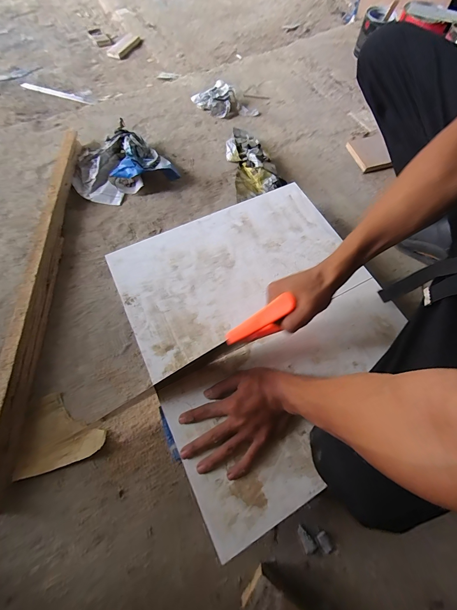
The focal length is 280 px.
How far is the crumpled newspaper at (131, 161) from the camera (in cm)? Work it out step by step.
Edge pixels: (85, 199), (150, 146)
True size ≈ 21.0 cm
Apparent size = √((150 - 85)² + (199 - 146)²) = 84 px
Depth = focal length · true size / apparent size = 280 · 21.0 / 84 = 70.0 cm
